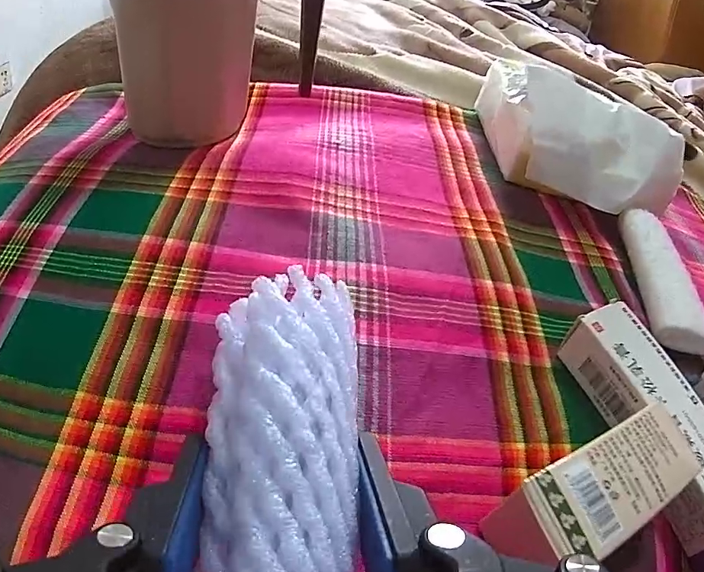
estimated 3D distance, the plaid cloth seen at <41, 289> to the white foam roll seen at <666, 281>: 0.292 m
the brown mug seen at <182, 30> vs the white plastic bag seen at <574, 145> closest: the brown mug
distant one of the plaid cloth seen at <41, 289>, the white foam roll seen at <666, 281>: the white foam roll
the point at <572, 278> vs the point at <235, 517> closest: the point at <235, 517>
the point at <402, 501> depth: 0.088 m
